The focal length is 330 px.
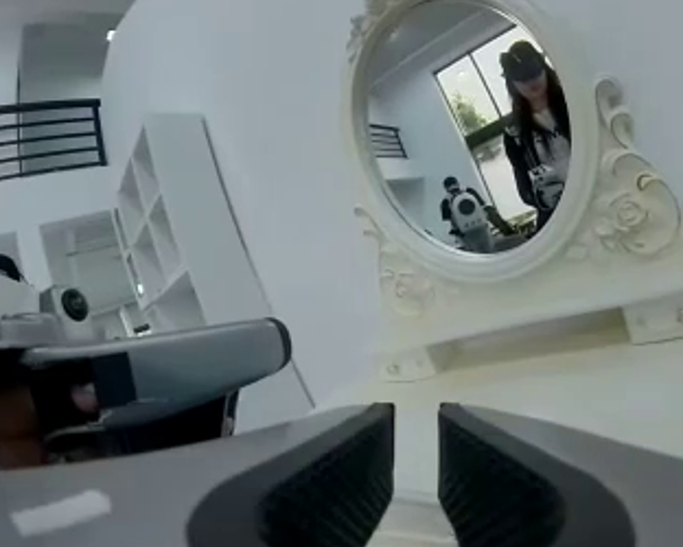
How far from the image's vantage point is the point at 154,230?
140.7cm

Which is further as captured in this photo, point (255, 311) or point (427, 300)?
point (255, 311)

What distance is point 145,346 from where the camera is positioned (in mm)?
118

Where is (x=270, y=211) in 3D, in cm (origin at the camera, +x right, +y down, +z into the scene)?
(-25.2, -21.4, 115.8)

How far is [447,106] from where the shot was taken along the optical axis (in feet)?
2.009

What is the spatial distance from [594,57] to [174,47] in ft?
6.229

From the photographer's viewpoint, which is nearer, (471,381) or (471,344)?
(471,381)

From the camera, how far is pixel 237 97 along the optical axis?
1138 mm

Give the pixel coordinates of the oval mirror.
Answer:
(469, 132)

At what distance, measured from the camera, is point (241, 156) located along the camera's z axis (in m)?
1.207

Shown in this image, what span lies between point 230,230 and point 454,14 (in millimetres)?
1110

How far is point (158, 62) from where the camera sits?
1666 millimetres

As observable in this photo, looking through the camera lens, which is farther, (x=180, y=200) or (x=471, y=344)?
(x=180, y=200)

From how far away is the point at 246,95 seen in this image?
109.3 cm

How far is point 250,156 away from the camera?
1.163m

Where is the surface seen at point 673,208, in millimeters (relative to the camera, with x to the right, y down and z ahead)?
(521, -94, 354)

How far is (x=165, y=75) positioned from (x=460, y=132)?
178.6 centimetres

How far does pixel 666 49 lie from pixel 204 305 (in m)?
1.429
